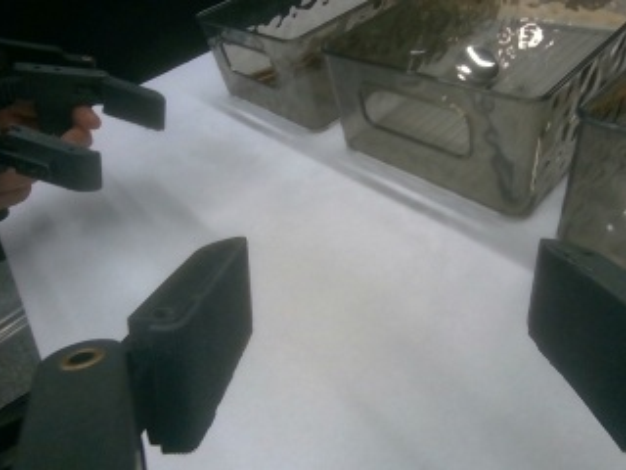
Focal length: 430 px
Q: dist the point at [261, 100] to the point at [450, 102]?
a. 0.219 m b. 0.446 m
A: a
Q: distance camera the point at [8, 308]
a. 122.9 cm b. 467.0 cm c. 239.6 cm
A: a
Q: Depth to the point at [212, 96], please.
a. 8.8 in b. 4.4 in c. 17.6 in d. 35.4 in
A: c
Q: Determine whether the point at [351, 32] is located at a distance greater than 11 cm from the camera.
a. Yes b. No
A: a
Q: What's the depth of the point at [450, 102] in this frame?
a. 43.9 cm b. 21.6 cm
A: b
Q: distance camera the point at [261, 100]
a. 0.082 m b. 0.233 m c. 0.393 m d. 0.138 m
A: c
